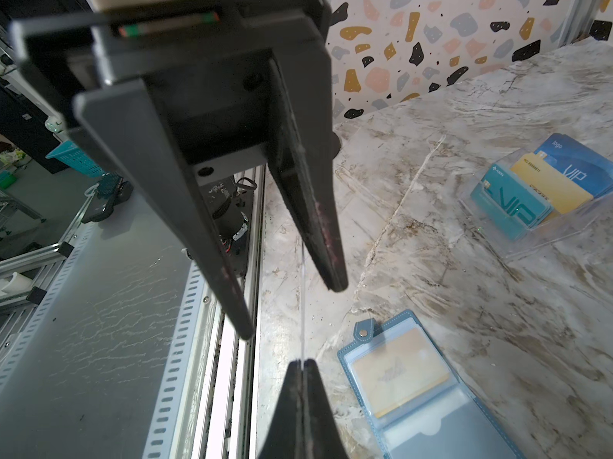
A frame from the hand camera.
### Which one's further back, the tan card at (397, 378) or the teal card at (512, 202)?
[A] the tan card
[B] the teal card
B

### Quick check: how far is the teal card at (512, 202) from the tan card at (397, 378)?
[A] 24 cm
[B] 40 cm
A

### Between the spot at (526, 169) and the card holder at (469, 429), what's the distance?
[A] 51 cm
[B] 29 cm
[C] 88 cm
B

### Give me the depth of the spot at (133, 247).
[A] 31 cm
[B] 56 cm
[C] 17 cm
B

